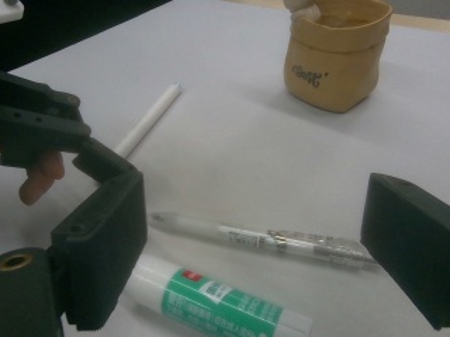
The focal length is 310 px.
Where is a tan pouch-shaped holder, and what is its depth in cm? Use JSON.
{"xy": [336, 44], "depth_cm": 23.2}
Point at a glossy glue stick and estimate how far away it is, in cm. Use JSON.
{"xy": [225, 312], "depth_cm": 14.1}
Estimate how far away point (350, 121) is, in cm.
26.7
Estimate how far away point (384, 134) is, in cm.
25.0
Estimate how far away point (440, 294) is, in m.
0.07
